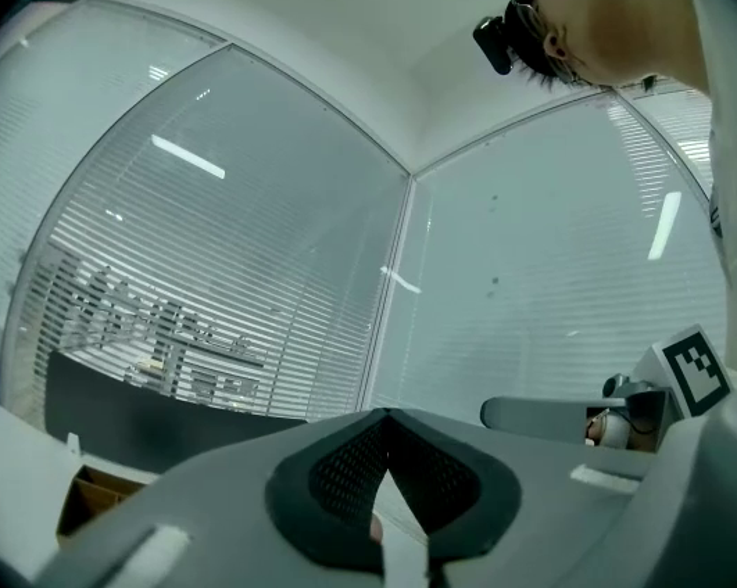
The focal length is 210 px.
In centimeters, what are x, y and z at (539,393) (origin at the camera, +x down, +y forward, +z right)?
(23.5, 37.6, 40.6)

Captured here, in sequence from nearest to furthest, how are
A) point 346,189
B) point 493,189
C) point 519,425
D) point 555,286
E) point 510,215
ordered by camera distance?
point 519,425 → point 555,286 → point 510,215 → point 493,189 → point 346,189

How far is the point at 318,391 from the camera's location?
703 millimetres

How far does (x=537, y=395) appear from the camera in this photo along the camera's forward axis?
376 mm

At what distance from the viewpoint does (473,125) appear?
974mm

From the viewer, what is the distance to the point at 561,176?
1.627ft

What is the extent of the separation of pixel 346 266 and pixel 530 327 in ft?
2.213

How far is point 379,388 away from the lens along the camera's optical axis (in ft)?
2.545

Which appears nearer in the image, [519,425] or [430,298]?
[519,425]

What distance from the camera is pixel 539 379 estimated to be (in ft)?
1.277

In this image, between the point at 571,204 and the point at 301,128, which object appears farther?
the point at 301,128

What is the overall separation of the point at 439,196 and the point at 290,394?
1069 mm

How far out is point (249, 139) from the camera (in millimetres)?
631

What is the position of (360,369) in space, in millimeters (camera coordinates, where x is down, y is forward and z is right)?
(308, 820, -37)

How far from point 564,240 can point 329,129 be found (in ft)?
3.450

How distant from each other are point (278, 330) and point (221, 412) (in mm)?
297

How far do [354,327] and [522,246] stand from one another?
66.9cm

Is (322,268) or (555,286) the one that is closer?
(555,286)

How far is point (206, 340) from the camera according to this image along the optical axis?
1.680 feet

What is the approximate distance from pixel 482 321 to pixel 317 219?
0.687 metres

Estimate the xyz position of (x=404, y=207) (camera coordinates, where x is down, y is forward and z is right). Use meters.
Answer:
(-0.479, 1.101, 0.192)

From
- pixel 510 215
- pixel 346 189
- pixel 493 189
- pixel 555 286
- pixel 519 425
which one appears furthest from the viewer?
pixel 346 189

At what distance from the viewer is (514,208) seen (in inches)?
24.02
